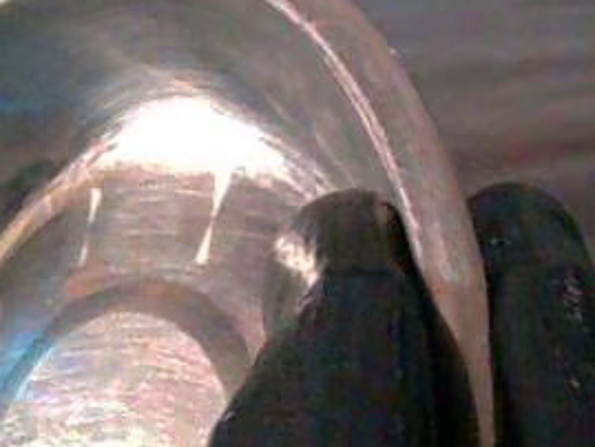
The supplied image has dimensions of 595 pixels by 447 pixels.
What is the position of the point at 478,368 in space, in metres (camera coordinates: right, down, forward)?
(0.015, 0.012, 0.074)

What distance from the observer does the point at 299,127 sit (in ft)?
0.423

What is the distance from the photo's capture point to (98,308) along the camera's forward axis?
15.7 cm

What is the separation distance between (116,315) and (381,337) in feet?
0.305

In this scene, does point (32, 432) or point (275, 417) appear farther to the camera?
point (32, 432)

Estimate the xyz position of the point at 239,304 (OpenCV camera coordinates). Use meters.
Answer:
(-0.009, 0.012, 0.140)

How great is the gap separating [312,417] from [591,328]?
0.077ft

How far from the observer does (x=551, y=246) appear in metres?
0.080

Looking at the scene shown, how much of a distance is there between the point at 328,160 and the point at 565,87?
118 millimetres

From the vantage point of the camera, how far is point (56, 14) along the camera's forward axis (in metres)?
0.146

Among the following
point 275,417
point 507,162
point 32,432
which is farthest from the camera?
point 507,162

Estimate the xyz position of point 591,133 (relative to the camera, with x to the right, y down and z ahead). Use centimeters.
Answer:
(6.9, -2.1, 20.6)

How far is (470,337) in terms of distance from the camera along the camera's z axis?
75 millimetres

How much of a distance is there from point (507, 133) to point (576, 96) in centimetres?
2.3

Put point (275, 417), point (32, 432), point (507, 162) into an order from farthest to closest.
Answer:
1. point (507, 162)
2. point (32, 432)
3. point (275, 417)

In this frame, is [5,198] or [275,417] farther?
[5,198]

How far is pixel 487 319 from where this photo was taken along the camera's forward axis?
76 mm

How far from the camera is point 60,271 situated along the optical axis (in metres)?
0.164

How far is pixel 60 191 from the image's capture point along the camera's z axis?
0.549 feet

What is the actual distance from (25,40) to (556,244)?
104mm

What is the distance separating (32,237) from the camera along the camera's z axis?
169mm

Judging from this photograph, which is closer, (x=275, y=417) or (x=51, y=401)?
(x=275, y=417)
